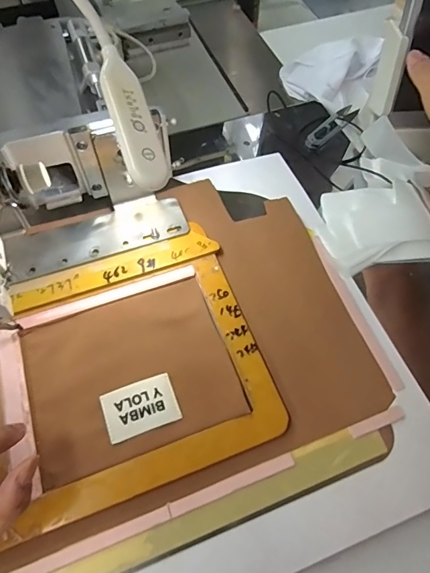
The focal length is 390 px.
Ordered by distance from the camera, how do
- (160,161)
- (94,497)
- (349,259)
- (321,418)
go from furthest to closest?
(349,259)
(321,418)
(94,497)
(160,161)

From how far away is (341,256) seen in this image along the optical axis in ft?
1.309

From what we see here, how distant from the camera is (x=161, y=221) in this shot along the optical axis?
1.420ft

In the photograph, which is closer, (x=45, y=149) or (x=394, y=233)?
(x=45, y=149)

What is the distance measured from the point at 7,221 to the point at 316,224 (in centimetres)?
30.8

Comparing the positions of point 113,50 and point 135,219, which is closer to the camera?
point 113,50

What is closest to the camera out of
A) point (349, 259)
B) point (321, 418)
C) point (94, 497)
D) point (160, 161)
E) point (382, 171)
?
point (160, 161)

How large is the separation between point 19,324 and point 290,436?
250 millimetres

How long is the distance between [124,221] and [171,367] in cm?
17.4

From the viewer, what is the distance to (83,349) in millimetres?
348

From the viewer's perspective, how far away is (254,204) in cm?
43.5

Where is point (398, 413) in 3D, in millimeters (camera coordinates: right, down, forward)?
(154, 106, 329)

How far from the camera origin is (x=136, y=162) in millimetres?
257

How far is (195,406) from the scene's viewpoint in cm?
32.5

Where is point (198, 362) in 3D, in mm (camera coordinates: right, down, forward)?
(-14, 66, 343)

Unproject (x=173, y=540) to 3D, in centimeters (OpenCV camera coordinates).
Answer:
(-3.0, 18.4, 28.5)

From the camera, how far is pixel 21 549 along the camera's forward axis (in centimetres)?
27.5

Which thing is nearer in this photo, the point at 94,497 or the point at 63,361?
the point at 94,497

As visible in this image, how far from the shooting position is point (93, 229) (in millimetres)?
420

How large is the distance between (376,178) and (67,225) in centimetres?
33.9

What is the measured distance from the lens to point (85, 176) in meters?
0.371

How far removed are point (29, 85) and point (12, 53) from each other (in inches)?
1.92

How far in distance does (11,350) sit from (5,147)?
0.563 ft
